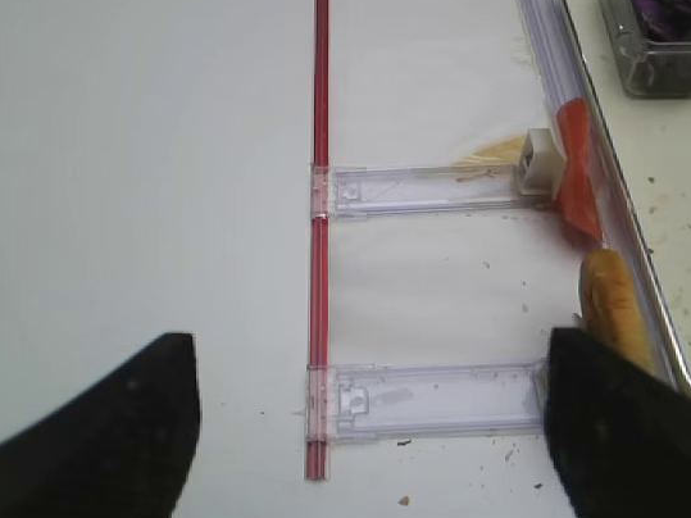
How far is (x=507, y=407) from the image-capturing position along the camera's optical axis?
330 mm

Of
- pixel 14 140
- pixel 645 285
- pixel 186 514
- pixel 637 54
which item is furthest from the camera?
pixel 14 140

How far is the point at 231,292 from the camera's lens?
375mm

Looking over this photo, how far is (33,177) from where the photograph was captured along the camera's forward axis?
431mm

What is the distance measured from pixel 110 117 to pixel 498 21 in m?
0.301

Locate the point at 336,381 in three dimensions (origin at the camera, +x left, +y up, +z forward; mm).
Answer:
(5, -66, 343)

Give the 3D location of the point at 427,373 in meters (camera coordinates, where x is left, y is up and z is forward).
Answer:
(-0.044, -0.062, 0.342)

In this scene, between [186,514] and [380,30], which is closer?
[186,514]

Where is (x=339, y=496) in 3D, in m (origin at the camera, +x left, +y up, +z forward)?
(0.003, -0.116, 0.315)

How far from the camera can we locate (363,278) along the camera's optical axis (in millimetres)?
374

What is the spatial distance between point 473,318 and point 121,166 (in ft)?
0.841

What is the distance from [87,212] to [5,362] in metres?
0.103

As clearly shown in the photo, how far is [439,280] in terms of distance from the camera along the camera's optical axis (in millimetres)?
370

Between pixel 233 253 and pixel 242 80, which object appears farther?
pixel 242 80

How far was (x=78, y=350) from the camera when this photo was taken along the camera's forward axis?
1.194ft

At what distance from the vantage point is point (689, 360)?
33.4 cm

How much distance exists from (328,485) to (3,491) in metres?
0.265

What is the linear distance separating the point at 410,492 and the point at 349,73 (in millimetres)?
295

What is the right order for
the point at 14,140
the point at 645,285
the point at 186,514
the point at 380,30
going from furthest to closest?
the point at 380,30 > the point at 14,140 > the point at 645,285 > the point at 186,514

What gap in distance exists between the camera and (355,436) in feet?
1.075

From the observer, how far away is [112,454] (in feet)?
0.286

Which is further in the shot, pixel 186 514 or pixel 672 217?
pixel 672 217

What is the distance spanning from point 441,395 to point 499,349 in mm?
42
